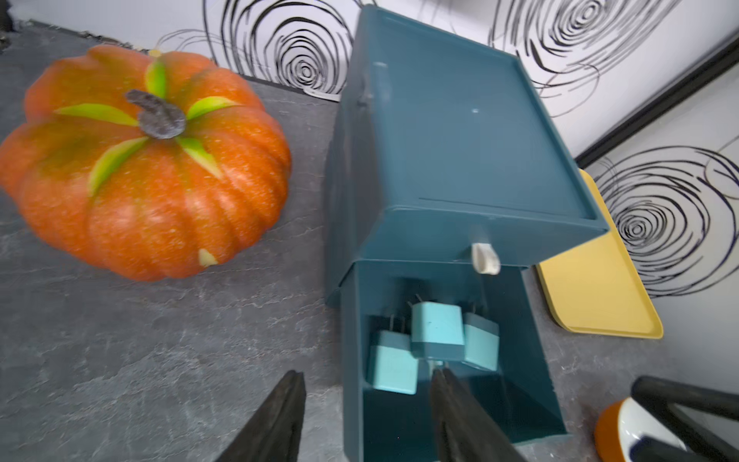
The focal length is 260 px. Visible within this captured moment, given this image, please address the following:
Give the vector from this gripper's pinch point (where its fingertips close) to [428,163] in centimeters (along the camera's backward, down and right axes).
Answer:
(-7.3, -9.3, 4.0)

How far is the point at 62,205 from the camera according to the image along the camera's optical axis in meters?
0.193

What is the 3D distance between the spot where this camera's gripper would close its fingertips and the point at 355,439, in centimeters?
12.0

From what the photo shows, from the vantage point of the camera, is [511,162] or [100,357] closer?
[511,162]

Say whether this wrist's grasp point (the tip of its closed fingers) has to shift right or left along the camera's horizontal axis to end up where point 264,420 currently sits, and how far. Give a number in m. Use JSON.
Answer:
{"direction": "left", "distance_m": 0.027}

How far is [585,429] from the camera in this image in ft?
1.208

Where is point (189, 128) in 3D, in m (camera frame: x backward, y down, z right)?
(-0.239, -0.092, -0.164)

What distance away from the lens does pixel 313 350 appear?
0.305 metres

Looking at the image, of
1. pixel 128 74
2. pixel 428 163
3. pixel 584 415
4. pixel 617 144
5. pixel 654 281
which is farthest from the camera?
pixel 617 144

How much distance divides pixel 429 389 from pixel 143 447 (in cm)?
26.4

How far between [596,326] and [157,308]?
25.78 inches

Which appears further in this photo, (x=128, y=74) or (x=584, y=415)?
(x=584, y=415)

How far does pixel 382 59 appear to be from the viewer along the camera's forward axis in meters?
0.200

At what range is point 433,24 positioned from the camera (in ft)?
1.471

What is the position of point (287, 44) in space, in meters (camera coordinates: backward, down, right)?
(-0.457, -0.314, -0.141)

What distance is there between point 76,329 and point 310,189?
0.946 ft

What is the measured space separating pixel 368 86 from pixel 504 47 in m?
0.456

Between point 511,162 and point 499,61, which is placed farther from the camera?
point 499,61

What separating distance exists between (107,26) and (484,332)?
0.690m

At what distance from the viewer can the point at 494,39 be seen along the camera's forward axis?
18.67 inches

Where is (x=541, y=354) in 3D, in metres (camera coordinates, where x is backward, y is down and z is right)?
(-0.242, 0.106, 0.164)

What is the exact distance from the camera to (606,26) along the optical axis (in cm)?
46.6

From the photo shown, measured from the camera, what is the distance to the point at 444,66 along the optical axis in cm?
22.7

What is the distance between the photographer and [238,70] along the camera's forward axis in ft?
1.585

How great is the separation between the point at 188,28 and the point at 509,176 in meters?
0.541

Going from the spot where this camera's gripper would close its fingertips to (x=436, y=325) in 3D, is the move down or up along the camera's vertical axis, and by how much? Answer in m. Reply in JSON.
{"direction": "down", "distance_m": 0.024}

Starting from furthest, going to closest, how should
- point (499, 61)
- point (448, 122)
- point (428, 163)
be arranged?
point (499, 61)
point (448, 122)
point (428, 163)
